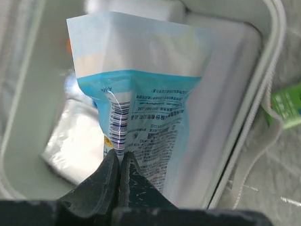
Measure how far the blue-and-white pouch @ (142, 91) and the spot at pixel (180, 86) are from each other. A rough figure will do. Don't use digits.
One inch
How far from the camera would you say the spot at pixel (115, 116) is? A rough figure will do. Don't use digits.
Five inches
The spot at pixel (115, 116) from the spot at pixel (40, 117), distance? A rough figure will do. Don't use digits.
Eight inches
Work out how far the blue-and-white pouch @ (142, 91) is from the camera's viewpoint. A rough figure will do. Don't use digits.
Six inches
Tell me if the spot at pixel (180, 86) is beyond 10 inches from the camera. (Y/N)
N
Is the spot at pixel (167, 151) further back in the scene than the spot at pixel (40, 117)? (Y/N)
N
